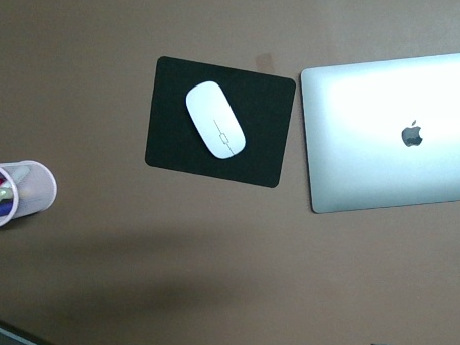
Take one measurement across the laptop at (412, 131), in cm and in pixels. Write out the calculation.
Physical span ≈ 20.8 cm
Opposite edges: (406, 60), (419, 203)
Span in the image = √((419 - 406)² + (203 - 60)²) = 144 px
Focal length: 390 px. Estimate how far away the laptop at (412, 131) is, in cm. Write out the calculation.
Depth = focal length · physical span / span in the image = 390 · 20.8 / 144 = 56.3 cm
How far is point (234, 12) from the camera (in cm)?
55.6
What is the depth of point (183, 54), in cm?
56.7
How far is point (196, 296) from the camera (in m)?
0.625
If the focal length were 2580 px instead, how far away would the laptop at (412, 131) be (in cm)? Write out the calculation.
Depth = focal length · physical span / span in the image = 2580 · 20.8 / 144 = 372.7 cm
